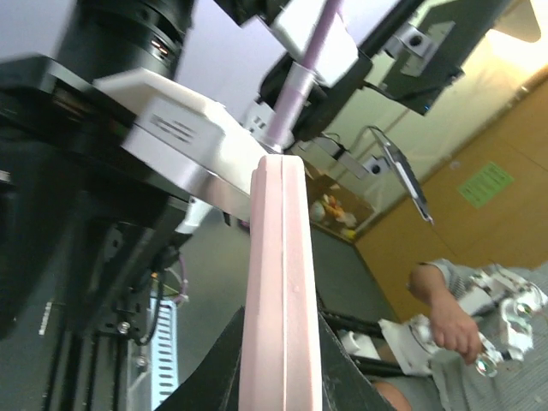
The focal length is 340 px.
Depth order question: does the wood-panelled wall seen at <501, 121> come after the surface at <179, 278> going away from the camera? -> Yes.
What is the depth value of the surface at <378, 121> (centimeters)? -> Depth: 306.4 cm.
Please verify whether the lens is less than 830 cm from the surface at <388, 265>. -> Yes.
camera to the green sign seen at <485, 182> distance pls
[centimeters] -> It's roughly 318.5 cm from the lens.
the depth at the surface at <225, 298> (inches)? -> Somewhere near 25.2 in.
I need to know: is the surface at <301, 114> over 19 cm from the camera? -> Yes.
